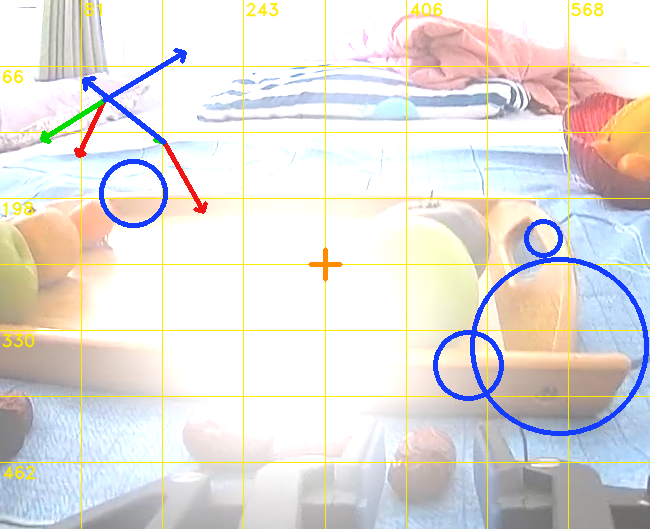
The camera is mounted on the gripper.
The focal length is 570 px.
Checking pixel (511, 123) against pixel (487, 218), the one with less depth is pixel (487, 218).
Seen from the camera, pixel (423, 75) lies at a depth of 1.17 meters.
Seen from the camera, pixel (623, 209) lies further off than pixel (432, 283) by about 0.27 meters.
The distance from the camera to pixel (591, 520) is 0.07 meters.
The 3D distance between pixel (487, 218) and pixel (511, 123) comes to 0.75 meters.
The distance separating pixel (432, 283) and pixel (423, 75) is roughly 1.05 meters.
